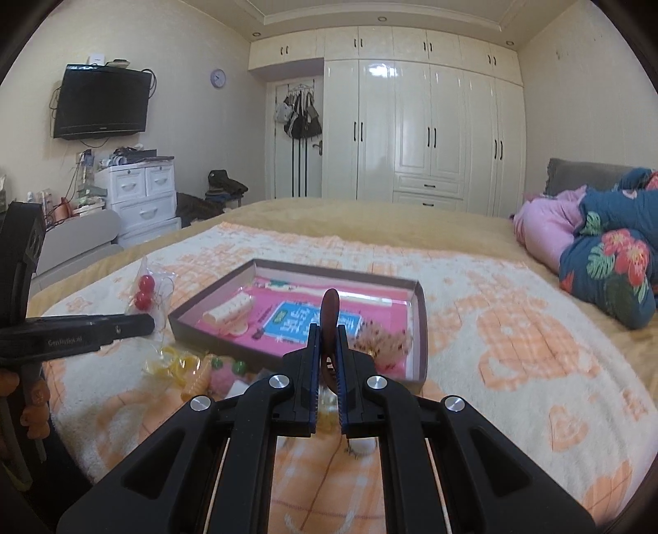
<question>What's the depth of the point at (218,81) in this frame? Use mm. Answer in JSON.</question>
<answer>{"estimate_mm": 1954}</answer>
<question>Point to a packet. Answer in JSON.</question>
<answer>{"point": [144, 293]}</answer>
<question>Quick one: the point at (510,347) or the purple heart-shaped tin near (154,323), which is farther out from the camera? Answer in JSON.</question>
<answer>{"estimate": null}</answer>
<question>Distance of the point at (362,122) from camera < 1000 mm? Answer in JSON.</question>
<answer>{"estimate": false}</answer>
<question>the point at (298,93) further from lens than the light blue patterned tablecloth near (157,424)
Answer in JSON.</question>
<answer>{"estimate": null}</answer>
